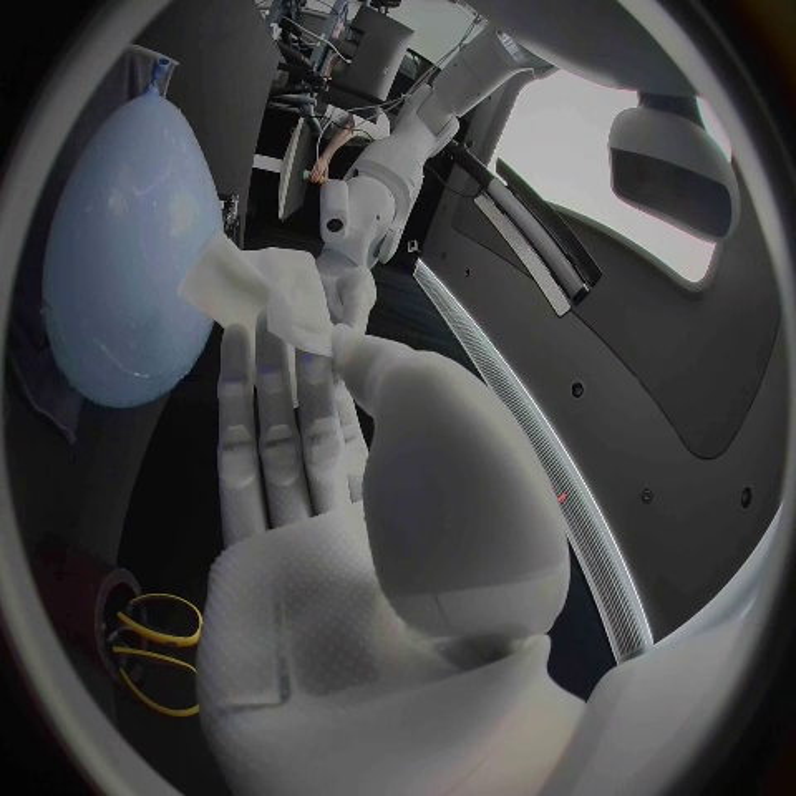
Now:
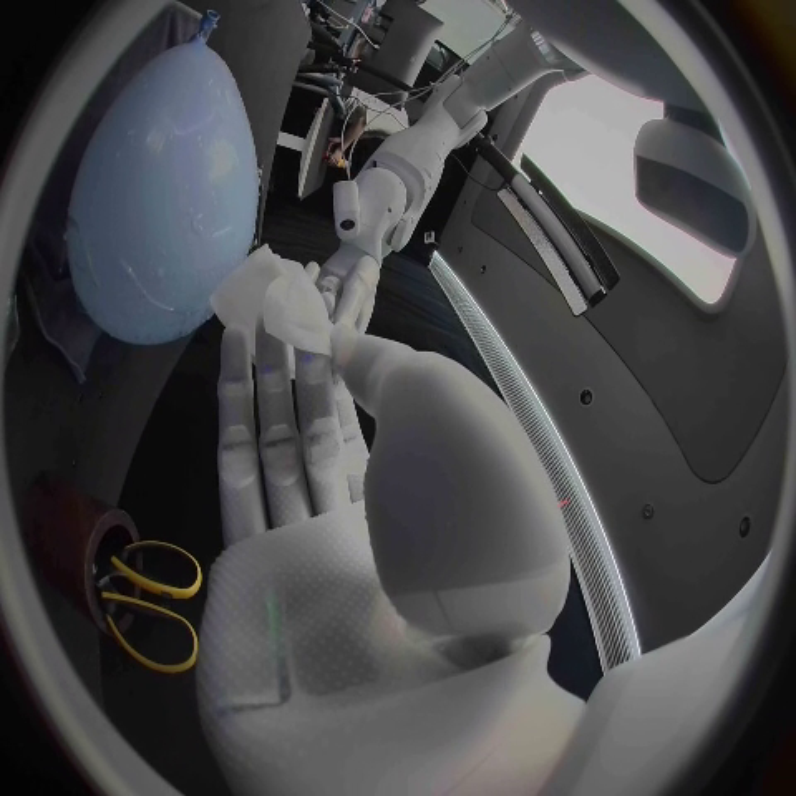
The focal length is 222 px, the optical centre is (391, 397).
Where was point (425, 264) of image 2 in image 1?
[410, 273]
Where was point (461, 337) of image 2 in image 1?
[450, 343]
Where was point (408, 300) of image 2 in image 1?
[394, 312]
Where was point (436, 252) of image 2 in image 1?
[420, 260]
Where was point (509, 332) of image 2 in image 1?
[497, 333]
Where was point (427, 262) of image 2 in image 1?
[411, 271]
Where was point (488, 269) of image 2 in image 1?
[472, 273]
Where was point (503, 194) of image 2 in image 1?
[480, 201]
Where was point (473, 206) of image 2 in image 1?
[453, 211]
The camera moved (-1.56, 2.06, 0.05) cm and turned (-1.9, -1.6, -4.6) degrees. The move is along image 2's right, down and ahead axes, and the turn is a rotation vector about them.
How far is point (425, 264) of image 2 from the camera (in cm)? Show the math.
Match in image 1: (410, 273)
Lens distortion: too large to triangulate
Depth by eye ≈ 278.0 cm
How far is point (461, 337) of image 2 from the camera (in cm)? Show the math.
Match in image 1: (450, 343)
Lens distortion: too large to triangulate
Depth by eye ≈ 191.0 cm
